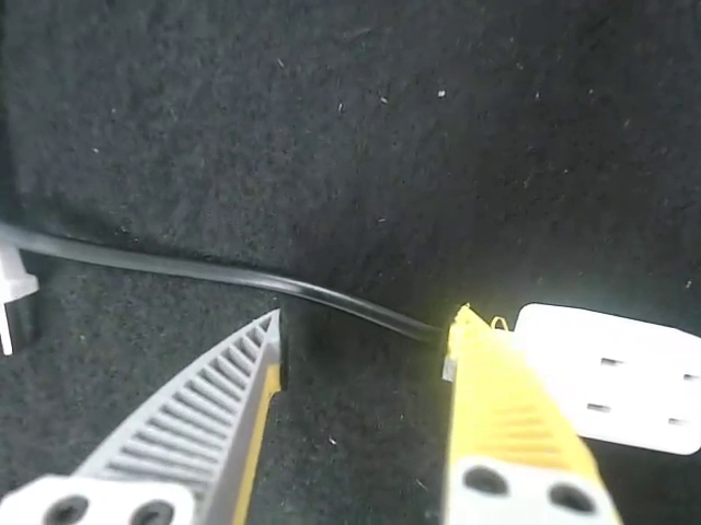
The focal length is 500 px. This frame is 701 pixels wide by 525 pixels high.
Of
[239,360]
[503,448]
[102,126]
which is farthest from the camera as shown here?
[102,126]

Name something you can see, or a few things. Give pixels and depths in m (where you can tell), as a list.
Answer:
- black cable (165, 266)
- white outlet socket (613, 377): 0.121 m
- table (383, 131): 0.130 m

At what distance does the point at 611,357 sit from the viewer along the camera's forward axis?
0.394 ft

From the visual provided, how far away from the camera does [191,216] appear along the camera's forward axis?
13.1cm

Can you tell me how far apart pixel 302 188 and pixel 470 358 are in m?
0.06

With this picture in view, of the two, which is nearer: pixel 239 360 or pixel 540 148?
pixel 239 360

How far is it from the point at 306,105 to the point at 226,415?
0.08 meters

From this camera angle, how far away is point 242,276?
5.20 inches

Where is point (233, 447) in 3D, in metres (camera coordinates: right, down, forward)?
(-0.018, 0.033, 0.086)

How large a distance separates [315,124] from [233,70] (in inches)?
0.96

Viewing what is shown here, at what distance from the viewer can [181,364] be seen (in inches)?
5.34

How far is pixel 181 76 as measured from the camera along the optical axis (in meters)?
0.13

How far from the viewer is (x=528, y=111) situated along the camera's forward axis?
131 mm

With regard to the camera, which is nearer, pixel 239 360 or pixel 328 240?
pixel 239 360

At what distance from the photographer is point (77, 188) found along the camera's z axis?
12.9cm

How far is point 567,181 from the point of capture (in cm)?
13.4

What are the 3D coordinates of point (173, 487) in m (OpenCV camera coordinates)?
(-0.023, 0.033, 0.072)
